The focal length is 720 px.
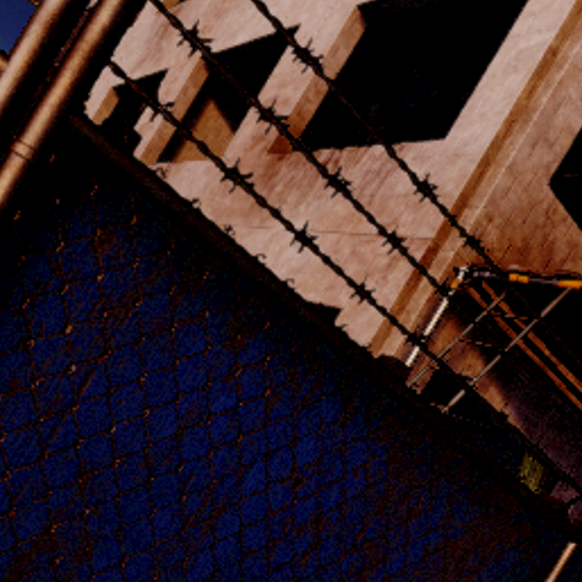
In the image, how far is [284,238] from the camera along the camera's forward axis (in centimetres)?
828

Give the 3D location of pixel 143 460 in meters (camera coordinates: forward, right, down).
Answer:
(1.44, -0.30, 0.35)

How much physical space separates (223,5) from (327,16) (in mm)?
4017

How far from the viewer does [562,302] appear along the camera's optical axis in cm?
604

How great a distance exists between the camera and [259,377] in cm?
159

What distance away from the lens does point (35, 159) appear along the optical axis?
1.17m

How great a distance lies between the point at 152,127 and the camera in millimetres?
13227

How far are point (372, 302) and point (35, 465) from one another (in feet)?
2.69

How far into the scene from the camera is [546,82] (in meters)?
7.14

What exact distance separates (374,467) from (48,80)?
1.16 meters

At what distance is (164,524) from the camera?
148cm

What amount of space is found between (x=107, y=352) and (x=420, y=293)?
17.9 ft

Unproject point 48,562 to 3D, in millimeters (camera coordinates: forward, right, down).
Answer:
(1331, -483, 544)

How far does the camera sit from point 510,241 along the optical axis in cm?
704

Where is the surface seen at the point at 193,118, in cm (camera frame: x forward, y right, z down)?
(1391, -187, -303)

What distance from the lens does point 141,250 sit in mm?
1387
